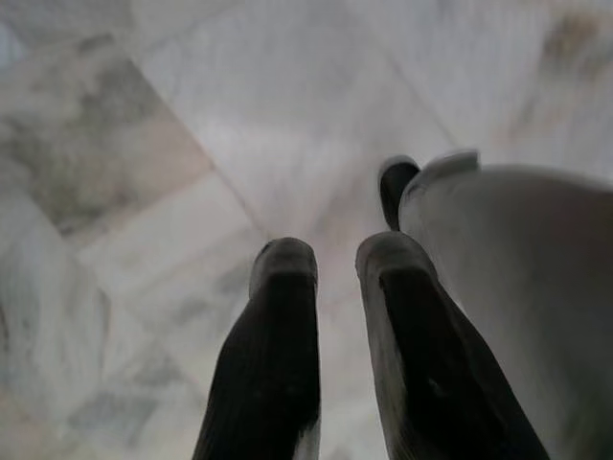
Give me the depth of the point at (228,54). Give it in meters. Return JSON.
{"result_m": 0.608}

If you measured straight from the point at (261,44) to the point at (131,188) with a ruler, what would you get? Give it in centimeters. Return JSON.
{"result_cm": 31.6}

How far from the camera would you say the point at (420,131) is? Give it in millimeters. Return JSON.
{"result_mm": 586}

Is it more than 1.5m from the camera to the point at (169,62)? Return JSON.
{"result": false}

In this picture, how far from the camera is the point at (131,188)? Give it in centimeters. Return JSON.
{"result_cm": 65.3}

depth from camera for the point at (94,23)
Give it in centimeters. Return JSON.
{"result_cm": 63.1}

